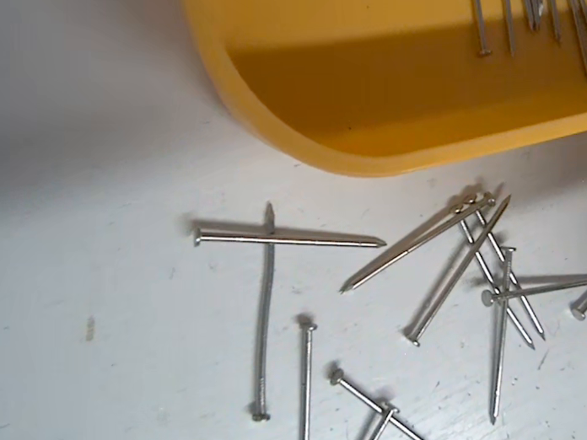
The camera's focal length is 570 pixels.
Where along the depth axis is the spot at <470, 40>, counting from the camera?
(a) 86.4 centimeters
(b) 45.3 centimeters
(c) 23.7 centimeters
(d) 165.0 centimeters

(c) 23.7 centimeters

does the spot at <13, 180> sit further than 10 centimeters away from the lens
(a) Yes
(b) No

(a) Yes

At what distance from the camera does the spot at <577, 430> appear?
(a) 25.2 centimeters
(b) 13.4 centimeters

(a) 25.2 centimeters

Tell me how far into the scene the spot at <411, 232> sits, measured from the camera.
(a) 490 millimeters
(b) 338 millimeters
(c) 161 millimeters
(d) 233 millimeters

(d) 233 millimeters

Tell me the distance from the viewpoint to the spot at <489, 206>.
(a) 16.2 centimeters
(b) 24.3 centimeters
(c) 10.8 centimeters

(b) 24.3 centimeters

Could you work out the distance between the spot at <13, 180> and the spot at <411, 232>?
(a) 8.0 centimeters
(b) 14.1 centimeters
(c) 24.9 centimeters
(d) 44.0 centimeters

(b) 14.1 centimeters

